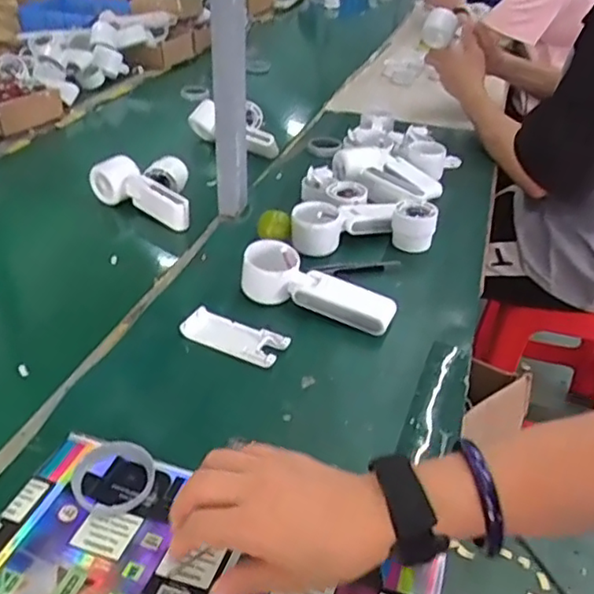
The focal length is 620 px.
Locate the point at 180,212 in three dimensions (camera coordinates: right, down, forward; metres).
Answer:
(-0.152, -0.111, 0.819)

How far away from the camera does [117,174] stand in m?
0.87

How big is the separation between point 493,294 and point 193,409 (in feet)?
2.51

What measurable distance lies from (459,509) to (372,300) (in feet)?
1.00

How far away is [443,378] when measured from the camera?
1.905ft

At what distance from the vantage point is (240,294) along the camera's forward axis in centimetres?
68.8

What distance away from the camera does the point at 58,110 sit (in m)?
1.14

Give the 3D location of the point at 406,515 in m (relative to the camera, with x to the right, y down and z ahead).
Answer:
(0.062, 0.124, 0.354)

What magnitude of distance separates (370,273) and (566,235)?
0.51 meters

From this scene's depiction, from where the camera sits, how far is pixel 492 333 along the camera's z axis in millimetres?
1618

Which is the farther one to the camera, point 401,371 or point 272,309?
point 272,309

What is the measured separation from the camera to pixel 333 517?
361 millimetres

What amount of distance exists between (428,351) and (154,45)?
1.15 metres

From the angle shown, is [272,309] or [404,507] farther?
[272,309]

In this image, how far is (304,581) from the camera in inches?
14.37

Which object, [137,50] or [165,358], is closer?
[165,358]

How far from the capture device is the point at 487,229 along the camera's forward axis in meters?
0.84

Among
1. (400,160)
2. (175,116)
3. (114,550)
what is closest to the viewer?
(114,550)

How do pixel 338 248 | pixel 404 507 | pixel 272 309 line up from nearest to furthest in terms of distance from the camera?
1. pixel 404 507
2. pixel 272 309
3. pixel 338 248

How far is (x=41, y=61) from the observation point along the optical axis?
1.26 m

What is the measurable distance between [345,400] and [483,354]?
1.22 m

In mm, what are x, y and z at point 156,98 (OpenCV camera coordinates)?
(-339, -478, 1505)

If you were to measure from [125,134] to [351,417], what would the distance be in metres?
1.24
